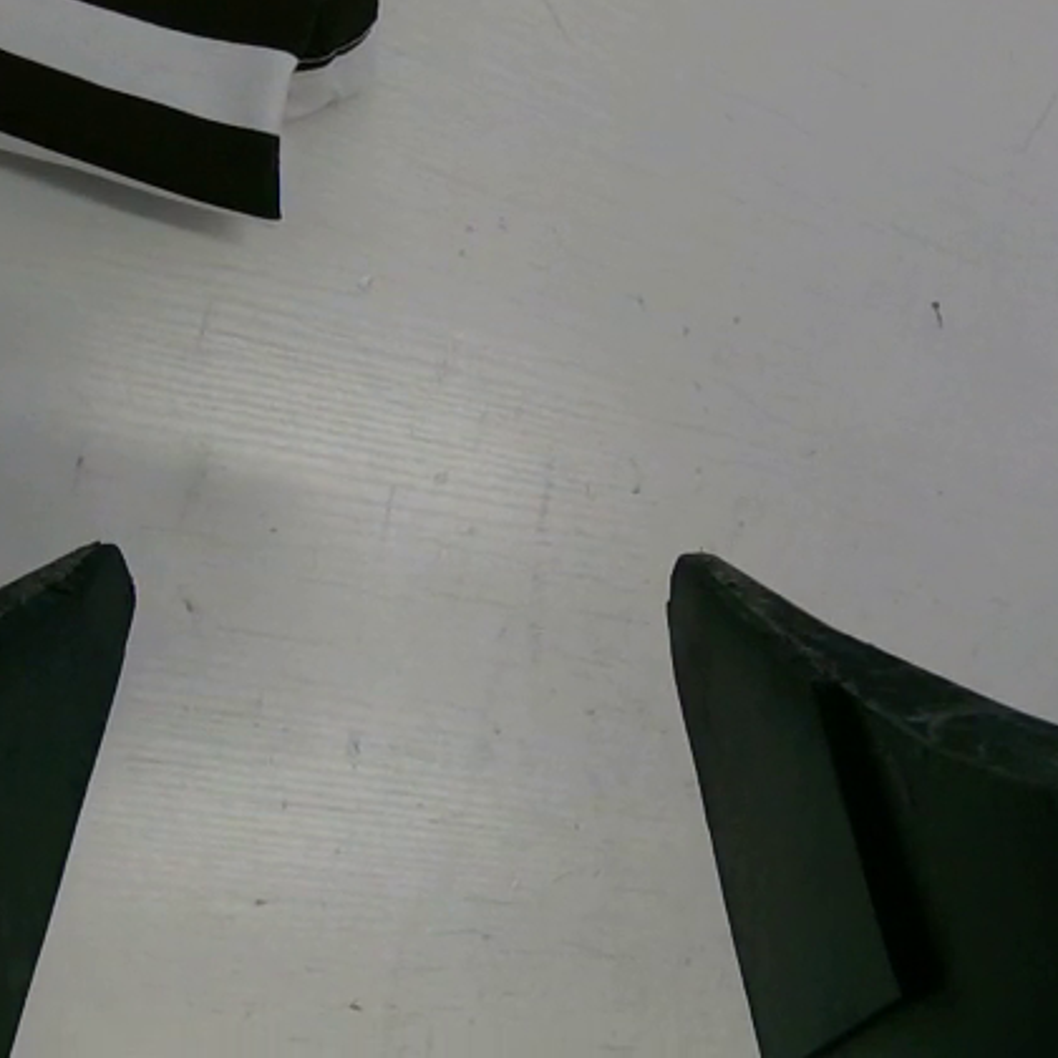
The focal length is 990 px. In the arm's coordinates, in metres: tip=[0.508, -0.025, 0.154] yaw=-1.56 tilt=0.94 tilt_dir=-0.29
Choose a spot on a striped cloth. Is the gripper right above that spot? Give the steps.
Striped cloth: at (122, 13)
Where the gripper would land: (228, 518)
Gap right in the picture: about -0.033 m
Gap up in the picture: about 0.119 m
Picture right, in the arm's axes = (cos(yaw), sin(yaw)) = (cos(-1.56), sin(-1.56)) = (0.011, -1.000)
Picture up, in the arm's axes = (-sin(yaw), cos(yaw)) = (1.000, 0.011)
Move = gap right * picture right + gap up * picture up = -0.033 * (0.011, -1.000) + 0.119 * (1.000, 0.011) = (0.119, 0.034) m
Target = tip + move = (0.508, -0.025) + (0.119, 0.034) = (0.627, 0.009) m
Distance to move = sqrt(0.119^2 + 0.034^2) = 0.124 m
Lined up (within 0.02 m)? 0.124 >= 0.02, so no
